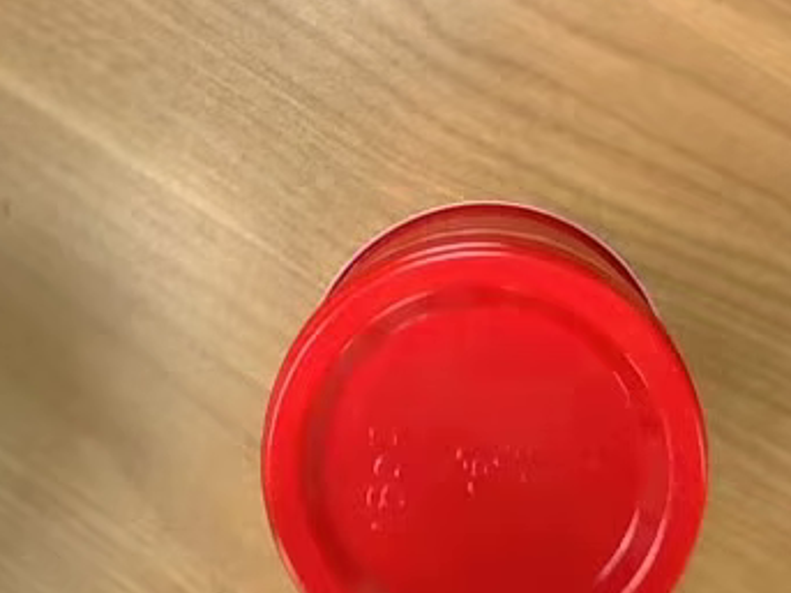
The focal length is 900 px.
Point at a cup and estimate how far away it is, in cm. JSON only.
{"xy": [485, 460], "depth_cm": 12.2}
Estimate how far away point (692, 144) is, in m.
0.229
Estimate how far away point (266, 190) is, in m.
0.238
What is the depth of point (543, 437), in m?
0.121
